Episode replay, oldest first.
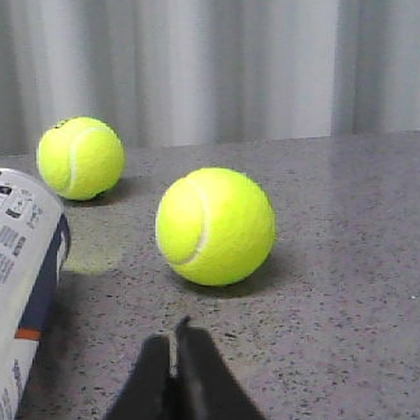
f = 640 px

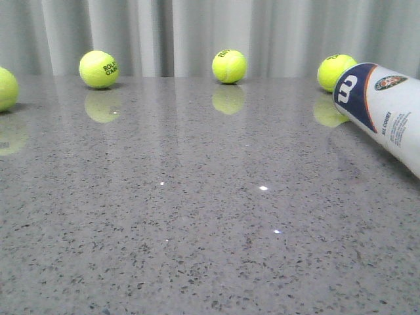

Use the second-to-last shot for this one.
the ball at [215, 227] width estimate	7 centimetres
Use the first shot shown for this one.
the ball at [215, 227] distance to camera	33 centimetres
